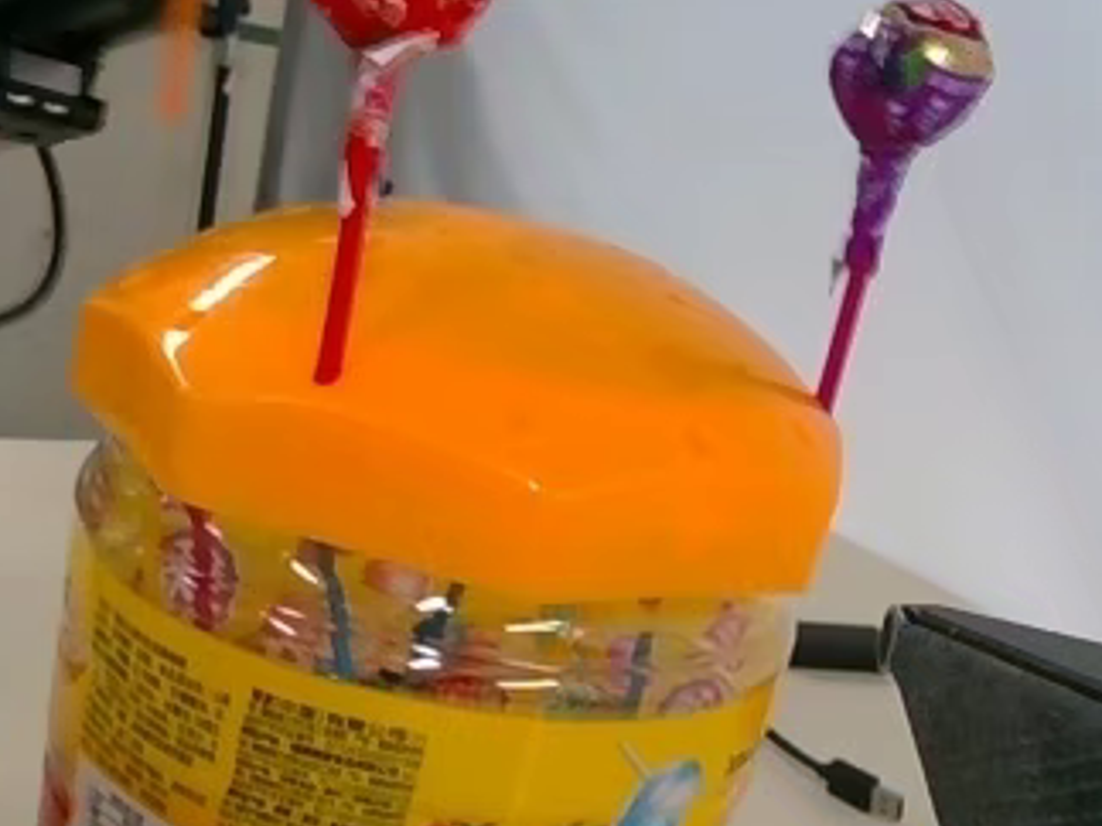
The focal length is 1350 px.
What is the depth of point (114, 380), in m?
0.233
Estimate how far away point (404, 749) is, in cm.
20.6
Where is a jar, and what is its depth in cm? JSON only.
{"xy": [428, 636], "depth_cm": 20.6}
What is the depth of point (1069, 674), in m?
0.080
